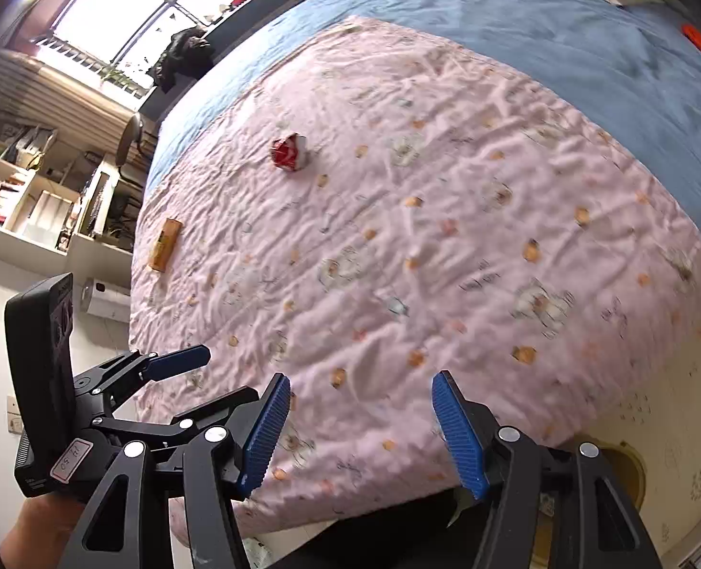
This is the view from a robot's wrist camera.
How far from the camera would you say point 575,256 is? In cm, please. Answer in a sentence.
The camera sees point 575,256 at a depth of 21.9 centimeters.
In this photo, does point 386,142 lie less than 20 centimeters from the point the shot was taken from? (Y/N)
N
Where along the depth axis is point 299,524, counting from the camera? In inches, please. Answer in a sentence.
From where the picture was taken, point 299,524 is about 11.7 inches away.
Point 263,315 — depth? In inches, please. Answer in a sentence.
From the viewpoint of this photo, point 263,315 is 15.2 inches away.
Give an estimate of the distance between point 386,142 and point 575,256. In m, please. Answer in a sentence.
The actual distance between point 386,142 and point 575,256 is close to 0.278 meters.
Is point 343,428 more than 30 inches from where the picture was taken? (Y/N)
N
